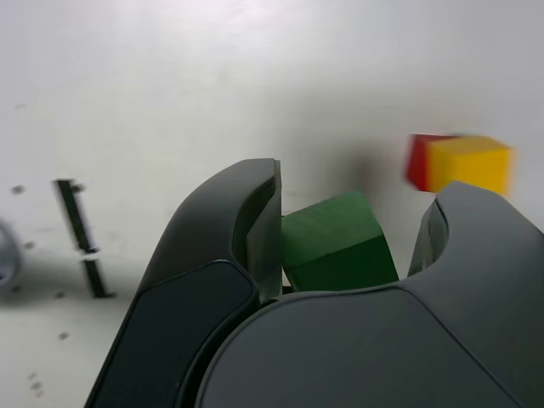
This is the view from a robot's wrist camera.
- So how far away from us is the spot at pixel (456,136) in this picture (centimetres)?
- About 29.0 cm
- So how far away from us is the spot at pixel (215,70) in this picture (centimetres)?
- About 27.8 cm
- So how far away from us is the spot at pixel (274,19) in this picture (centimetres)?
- About 26.0 cm
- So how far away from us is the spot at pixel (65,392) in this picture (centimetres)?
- About 46.1 cm
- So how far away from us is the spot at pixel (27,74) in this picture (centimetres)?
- About 28.6 cm
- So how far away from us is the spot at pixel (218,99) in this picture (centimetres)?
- About 28.8 cm
